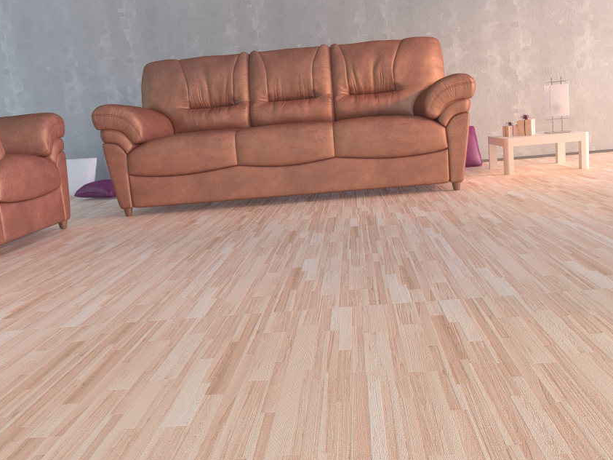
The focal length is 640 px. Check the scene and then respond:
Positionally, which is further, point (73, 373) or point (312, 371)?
point (73, 373)

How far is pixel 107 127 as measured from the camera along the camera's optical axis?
3714 mm

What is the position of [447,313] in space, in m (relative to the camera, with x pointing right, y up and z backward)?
(0.33, -0.19, -1.50)

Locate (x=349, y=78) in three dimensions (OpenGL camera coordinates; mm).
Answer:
(285, 1005, -4257)

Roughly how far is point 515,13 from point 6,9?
4.15 m

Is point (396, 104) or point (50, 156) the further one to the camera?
point (396, 104)

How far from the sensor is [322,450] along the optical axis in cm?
94

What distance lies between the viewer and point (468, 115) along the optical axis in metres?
3.57

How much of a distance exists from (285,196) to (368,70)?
1012 mm

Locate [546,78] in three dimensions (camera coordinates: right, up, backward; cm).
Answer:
(195, 123, -517)

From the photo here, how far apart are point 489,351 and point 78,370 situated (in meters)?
0.84

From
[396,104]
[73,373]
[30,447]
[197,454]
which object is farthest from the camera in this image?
[396,104]

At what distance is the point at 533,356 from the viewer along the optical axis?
3.95 feet

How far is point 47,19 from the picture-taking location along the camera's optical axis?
5.36 m

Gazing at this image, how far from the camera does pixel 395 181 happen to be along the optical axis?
366 cm

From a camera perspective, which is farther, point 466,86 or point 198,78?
point 198,78

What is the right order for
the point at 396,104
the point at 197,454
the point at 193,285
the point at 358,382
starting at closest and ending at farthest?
the point at 197,454 < the point at 358,382 < the point at 193,285 < the point at 396,104

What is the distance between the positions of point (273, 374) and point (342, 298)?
1.64 ft

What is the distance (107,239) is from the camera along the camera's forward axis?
306cm

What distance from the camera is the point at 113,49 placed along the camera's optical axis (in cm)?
537

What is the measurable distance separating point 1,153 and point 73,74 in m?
2.78

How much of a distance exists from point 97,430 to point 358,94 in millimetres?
3536

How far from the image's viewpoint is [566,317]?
1394mm
